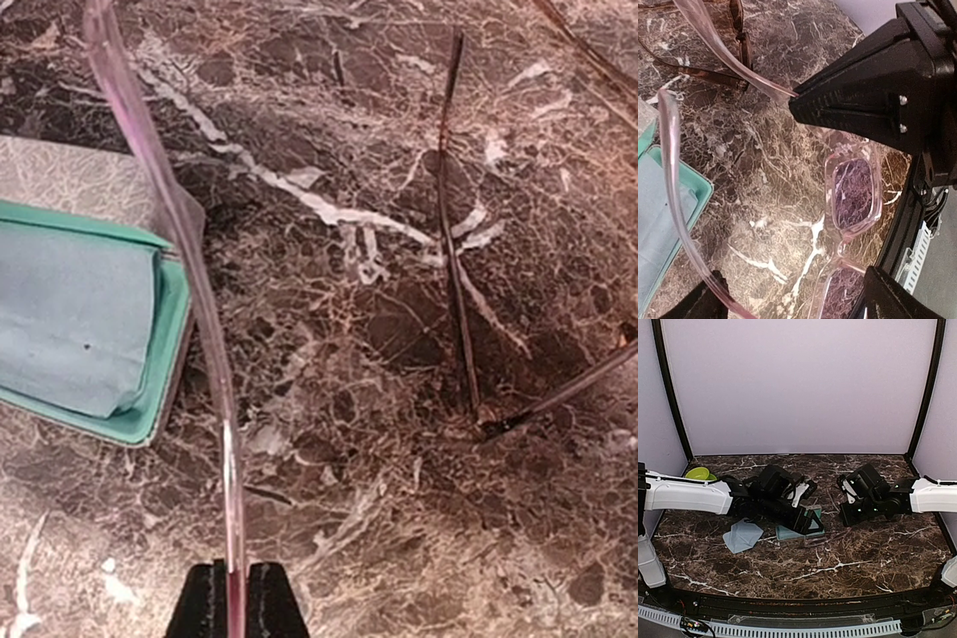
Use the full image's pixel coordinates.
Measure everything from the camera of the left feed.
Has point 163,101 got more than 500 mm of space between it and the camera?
No.
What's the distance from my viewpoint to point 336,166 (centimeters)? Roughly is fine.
~21 cm.
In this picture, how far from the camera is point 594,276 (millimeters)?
~208 mm.
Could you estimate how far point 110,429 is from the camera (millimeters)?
~186 mm.
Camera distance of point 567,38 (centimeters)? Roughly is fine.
~22 cm.
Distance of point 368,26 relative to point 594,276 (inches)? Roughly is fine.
~5 in.
